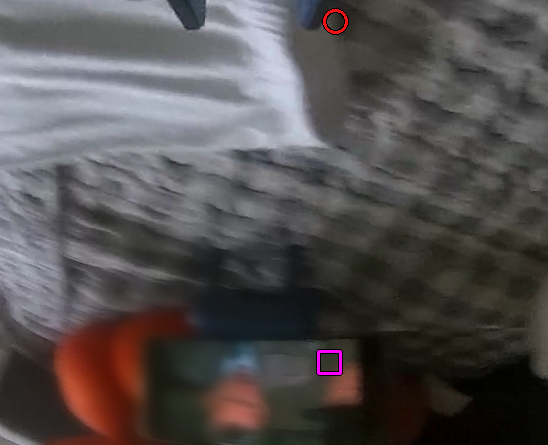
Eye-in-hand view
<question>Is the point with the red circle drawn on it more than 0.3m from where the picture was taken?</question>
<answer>nope</answer>
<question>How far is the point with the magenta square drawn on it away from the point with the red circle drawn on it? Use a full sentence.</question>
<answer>In the real scene, the point with the magenta square drawn on it and the point with the red circle drawn on it are separated by 0.201m, point to point.</answer>
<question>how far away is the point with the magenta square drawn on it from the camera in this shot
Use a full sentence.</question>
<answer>The point with the magenta square drawn on it lies at roughly 0.304m from the camera.</answer>
